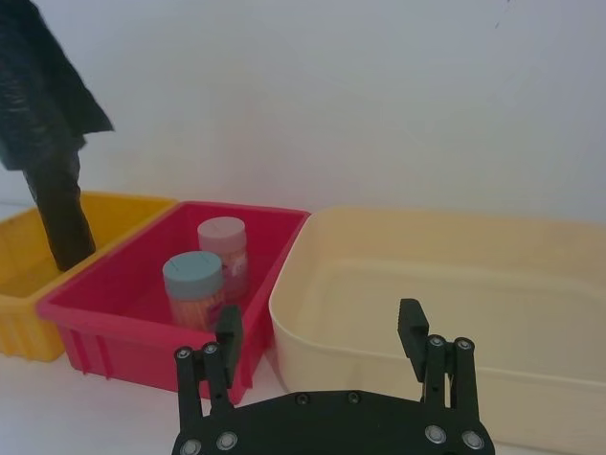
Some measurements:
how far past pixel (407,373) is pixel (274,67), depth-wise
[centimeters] approximately 24.8 cm
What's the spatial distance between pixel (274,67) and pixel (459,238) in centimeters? approximately 31.3 cm
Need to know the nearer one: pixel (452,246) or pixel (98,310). pixel (98,310)
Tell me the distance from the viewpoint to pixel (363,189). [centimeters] approximately 51.6 cm
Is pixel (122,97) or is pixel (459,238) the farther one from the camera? pixel (122,97)
